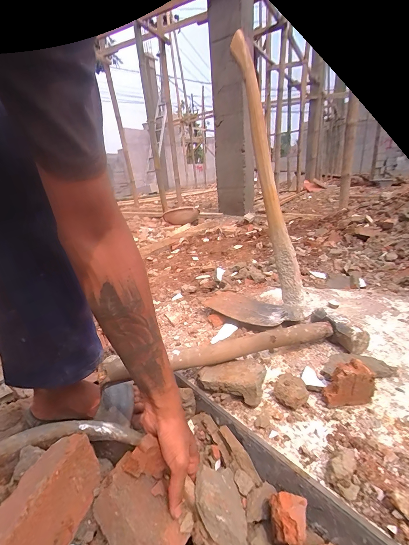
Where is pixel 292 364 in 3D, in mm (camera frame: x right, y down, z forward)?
(179, 187, 531)

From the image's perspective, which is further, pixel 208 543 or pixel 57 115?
pixel 208 543

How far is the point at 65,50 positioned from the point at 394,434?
22.54 inches

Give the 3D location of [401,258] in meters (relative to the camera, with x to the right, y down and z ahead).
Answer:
(0.782, -0.056, 1.033)

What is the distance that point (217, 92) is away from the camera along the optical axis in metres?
2.37

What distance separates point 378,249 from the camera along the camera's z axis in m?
1.15

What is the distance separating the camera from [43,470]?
29.1cm

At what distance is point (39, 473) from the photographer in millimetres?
288

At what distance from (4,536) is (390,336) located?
2.285 feet

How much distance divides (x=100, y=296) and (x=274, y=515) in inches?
13.37

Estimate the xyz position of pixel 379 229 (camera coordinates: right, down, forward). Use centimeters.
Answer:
(90.3, -22.2, 134.0)

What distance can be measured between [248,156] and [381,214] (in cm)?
146.1

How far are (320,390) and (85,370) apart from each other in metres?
0.41

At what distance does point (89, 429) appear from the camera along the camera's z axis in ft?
1.24

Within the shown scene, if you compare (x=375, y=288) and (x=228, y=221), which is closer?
(x=375, y=288)

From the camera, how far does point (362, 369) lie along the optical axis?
1.357 ft

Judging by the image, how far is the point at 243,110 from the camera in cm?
240.0

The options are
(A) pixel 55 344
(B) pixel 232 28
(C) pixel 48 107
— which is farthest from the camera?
(B) pixel 232 28

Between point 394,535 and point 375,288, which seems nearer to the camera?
point 394,535

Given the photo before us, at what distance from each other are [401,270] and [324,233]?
590 mm

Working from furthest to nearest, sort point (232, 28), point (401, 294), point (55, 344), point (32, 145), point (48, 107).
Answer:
point (232, 28)
point (401, 294)
point (55, 344)
point (32, 145)
point (48, 107)

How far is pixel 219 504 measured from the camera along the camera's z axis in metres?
0.33

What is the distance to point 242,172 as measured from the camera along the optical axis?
257.4cm
